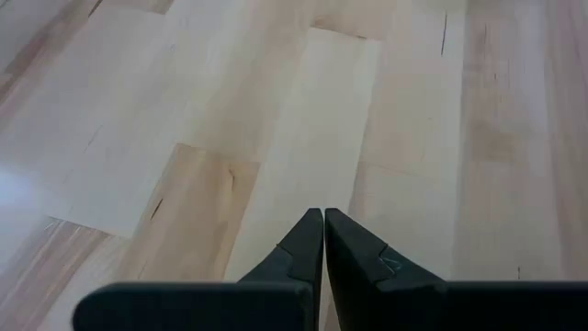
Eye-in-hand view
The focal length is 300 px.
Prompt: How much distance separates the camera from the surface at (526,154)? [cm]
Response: Around 14.3 cm.

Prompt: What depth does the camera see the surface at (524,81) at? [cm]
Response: Maybe 16.1 cm.

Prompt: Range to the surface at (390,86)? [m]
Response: The surface at (390,86) sits about 0.159 m away.

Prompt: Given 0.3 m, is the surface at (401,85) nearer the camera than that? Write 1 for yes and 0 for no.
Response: 1

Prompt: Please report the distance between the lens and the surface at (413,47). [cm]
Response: Close to 17.0 cm.

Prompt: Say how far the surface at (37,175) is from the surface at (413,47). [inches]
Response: I get 8.1 in.

